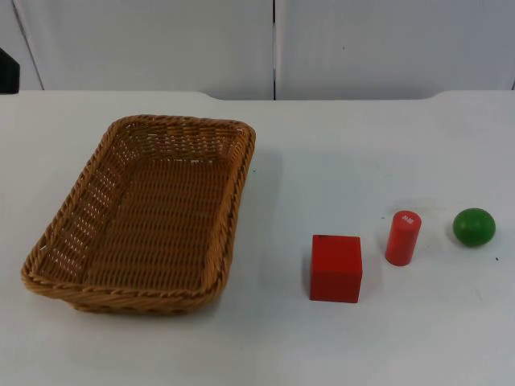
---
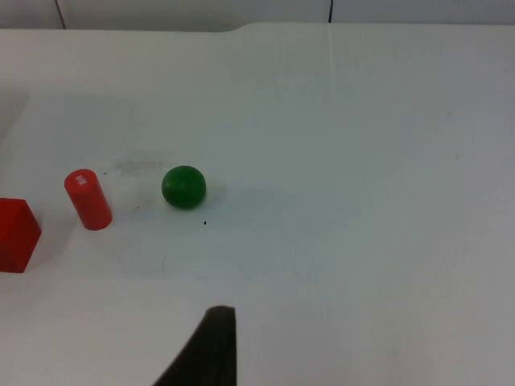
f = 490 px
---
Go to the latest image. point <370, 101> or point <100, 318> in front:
point <100, 318>
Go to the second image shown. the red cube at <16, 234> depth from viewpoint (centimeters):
43.1
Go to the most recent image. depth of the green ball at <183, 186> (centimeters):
47.5
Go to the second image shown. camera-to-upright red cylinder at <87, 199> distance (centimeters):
44.6
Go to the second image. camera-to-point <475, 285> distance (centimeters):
44.3
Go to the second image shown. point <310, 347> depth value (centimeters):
40.3
